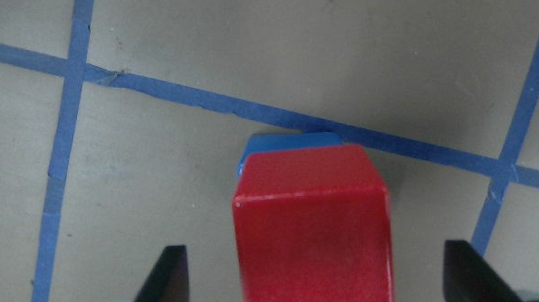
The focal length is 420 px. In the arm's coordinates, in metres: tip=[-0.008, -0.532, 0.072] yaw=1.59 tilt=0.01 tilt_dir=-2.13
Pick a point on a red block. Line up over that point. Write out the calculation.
Red block: at (312, 237)
Spot straight below the gripper: (312, 251)
Error right in the image ~ -0.001 m
Error up in the image ~ 0.017 m
Image right, in the arm's axes = (cos(yaw), sin(yaw)) = (cos(1.59), sin(1.59)) = (-0.019, 1.000)
Image up, in the arm's axes = (-sin(yaw), cos(yaw)) = (-1.000, -0.019)
Move = error right * image right + error up * image up = -0.001 * (-0.019, 1.000) + 0.017 * (-1.000, -0.019) = (-0.017, -0.001) m
Goal = tip + move = (-0.008, -0.532) + (-0.017, -0.001) = (-0.025, -0.533) m
Distance to move = sqrt((-0.017)**2 + (-0.001)**2) = 0.017 m
Lined up to begin with (within 0.02 m)? 0.017 < 0.02, so yes
